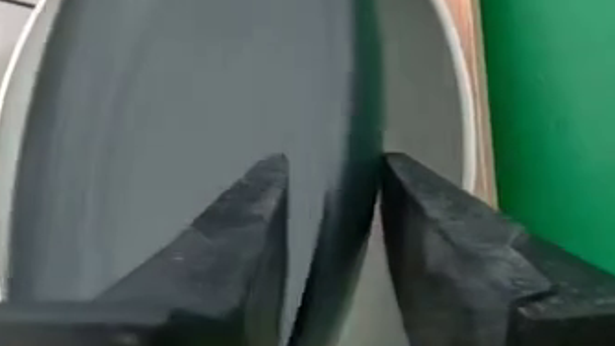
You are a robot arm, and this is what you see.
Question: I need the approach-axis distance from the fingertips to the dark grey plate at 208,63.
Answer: ~7.8 cm

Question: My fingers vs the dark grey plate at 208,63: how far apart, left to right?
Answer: 3.4 cm left

